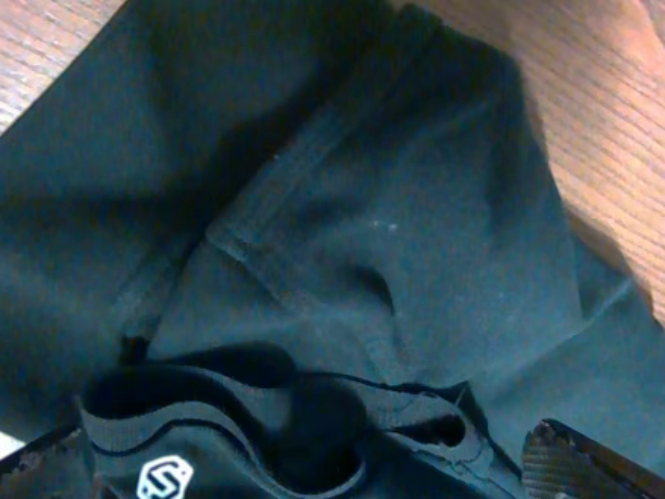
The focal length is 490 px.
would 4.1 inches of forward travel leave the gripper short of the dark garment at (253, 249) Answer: No.
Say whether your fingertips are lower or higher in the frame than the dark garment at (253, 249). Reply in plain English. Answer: In the frame, the fingertips appear lower than the dark garment at (253, 249).
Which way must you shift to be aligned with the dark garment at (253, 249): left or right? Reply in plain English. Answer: To grasp the dark garment at (253, 249), the jaws have to slide left.
